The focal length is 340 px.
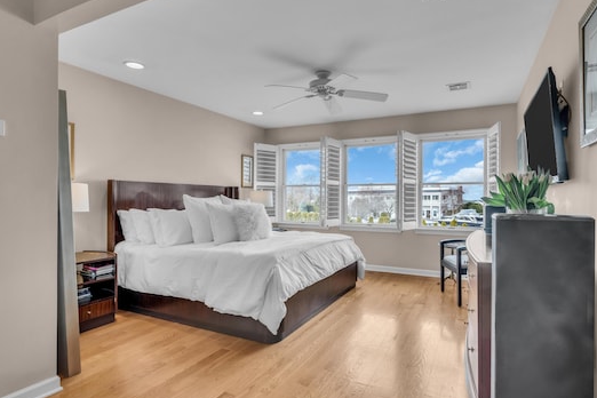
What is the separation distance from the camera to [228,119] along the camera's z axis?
570cm

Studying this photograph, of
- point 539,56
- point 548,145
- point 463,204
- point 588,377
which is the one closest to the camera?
point 588,377

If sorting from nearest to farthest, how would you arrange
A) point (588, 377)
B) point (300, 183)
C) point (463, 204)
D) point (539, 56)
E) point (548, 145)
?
1. point (588, 377)
2. point (548, 145)
3. point (539, 56)
4. point (463, 204)
5. point (300, 183)

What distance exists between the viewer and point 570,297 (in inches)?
51.3

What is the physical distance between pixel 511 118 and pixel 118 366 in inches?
210

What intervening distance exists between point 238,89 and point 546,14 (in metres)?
3.17

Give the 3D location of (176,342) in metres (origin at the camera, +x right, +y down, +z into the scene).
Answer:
(-1.01, 1.20, 2.93)

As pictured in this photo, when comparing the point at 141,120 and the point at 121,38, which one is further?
the point at 141,120

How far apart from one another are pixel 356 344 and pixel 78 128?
137 inches

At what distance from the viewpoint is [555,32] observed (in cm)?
234

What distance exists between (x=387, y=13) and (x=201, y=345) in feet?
9.66

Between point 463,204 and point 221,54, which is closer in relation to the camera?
point 221,54

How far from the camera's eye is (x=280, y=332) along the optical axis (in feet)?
9.61

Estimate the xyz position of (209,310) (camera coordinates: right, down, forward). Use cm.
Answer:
(-79, 101, 316)

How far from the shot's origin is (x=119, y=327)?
330 centimetres

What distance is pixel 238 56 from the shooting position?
3318 mm

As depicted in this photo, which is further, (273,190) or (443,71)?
(273,190)

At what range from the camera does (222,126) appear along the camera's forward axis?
5.58m

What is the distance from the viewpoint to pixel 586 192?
1.70 meters

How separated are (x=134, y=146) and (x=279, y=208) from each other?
293 centimetres

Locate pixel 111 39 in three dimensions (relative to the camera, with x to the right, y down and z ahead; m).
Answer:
(-1.60, -1.37, 3.07)

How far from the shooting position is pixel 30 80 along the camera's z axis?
2.18m

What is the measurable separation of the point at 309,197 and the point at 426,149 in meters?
2.23
